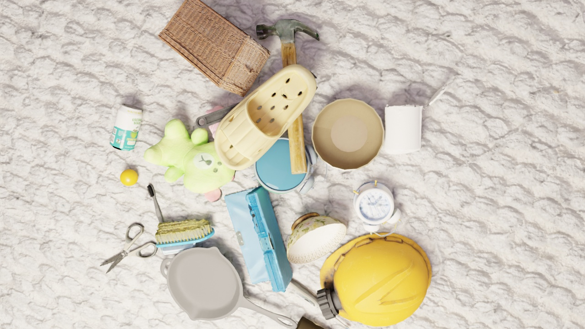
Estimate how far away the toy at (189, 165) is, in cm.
94.1
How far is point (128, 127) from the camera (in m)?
0.944
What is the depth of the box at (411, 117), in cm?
86.5
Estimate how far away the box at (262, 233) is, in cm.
95.0
